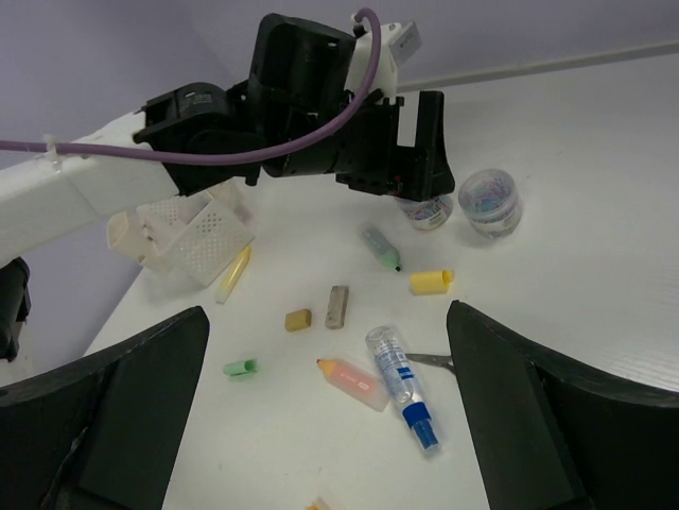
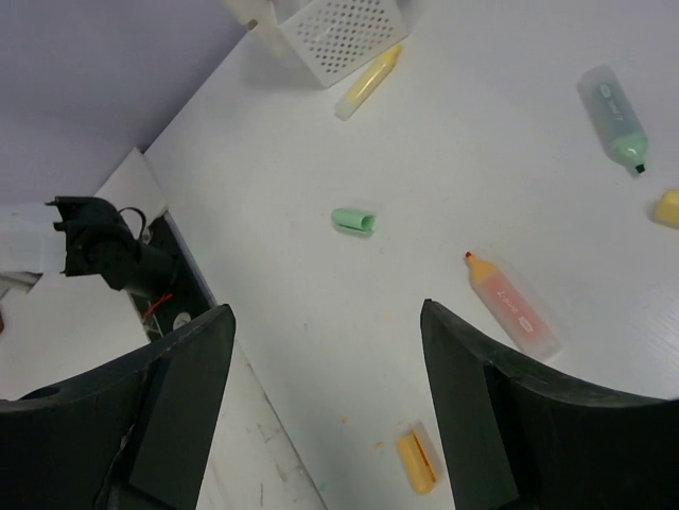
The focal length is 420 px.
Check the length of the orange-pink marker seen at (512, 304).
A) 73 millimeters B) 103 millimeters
B)

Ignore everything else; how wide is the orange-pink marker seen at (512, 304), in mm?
28 millimeters.

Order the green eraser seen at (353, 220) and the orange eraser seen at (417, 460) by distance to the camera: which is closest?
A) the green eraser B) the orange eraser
B)

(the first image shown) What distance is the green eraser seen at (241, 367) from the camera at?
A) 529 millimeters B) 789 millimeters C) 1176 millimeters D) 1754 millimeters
A)

